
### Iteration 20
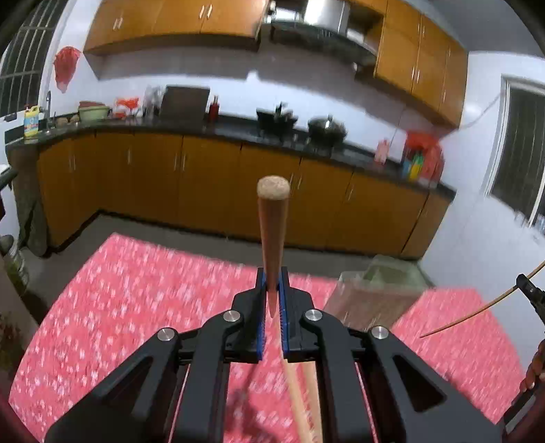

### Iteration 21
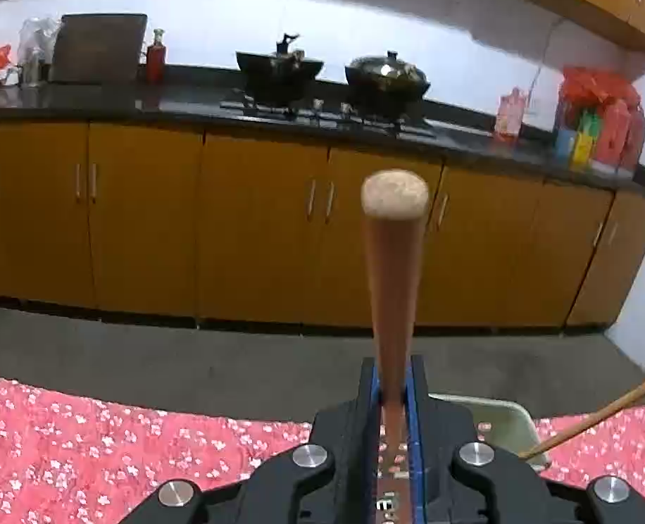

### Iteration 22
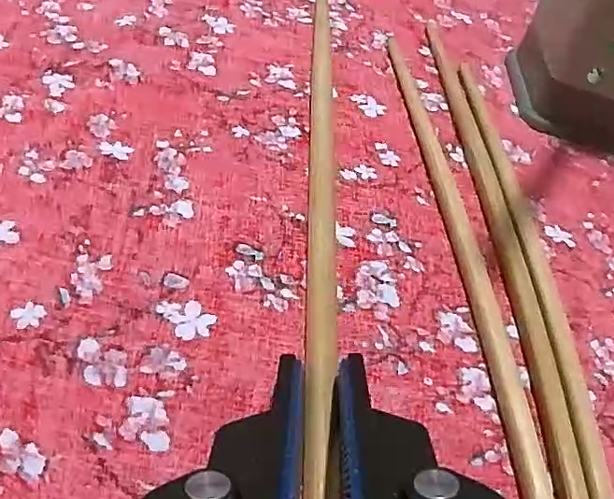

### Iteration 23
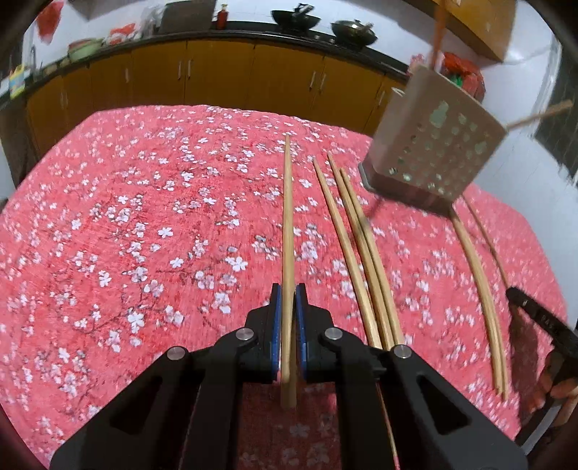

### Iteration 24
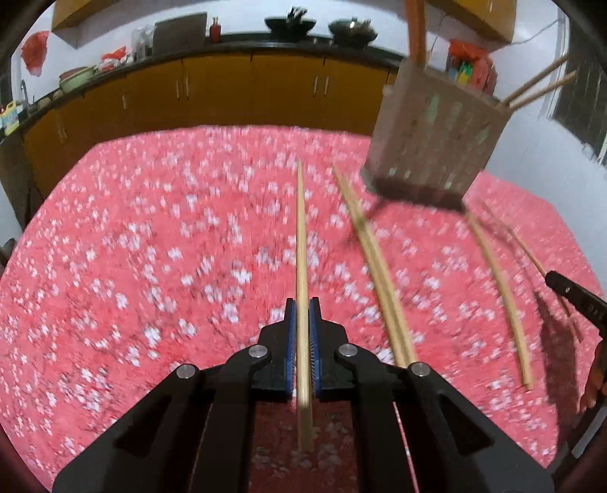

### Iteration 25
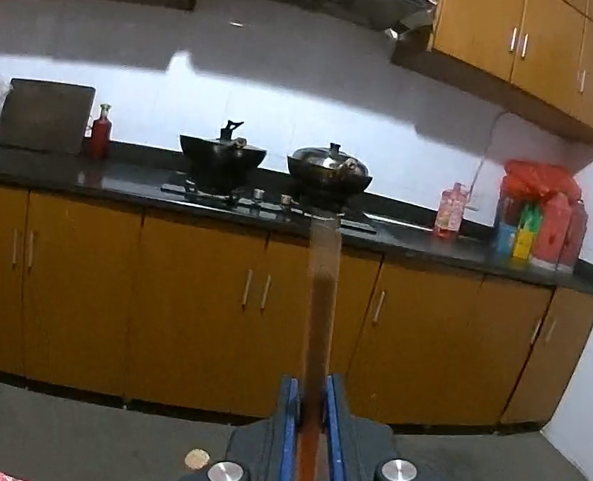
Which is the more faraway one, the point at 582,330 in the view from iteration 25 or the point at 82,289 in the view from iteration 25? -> point at 582,330 in the view from iteration 25
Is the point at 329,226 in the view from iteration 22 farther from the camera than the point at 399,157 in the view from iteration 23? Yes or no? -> No.
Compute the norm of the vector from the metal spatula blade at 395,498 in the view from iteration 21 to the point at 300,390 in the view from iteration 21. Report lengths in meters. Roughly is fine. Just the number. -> 1.1
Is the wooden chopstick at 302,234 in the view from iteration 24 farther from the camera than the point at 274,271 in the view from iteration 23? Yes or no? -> Yes.
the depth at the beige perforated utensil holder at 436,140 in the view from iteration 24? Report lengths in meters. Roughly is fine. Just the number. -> 0.2
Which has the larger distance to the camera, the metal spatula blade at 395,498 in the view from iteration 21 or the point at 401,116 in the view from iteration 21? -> point at 401,116 in the view from iteration 21
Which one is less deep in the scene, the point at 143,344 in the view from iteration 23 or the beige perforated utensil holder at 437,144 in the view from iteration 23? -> point at 143,344 in the view from iteration 23
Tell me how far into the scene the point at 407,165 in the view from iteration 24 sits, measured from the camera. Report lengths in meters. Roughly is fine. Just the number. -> 0.2
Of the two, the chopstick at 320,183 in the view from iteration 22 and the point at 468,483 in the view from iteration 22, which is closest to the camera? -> point at 468,483 in the view from iteration 22
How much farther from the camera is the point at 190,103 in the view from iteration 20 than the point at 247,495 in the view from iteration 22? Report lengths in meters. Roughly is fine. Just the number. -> 1.4
